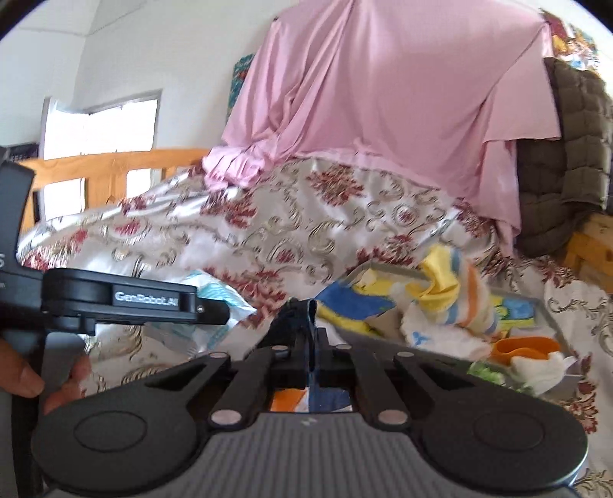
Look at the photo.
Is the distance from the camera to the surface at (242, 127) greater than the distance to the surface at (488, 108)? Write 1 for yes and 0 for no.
1
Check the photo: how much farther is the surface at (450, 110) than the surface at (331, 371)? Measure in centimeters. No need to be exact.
about 77 centimeters
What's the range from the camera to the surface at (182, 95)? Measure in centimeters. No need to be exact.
about 120 centimeters
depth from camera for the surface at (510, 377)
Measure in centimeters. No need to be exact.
about 21 centimeters
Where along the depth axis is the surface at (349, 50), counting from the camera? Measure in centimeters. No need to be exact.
about 89 centimeters
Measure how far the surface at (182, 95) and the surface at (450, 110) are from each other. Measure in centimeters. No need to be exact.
about 129 centimeters
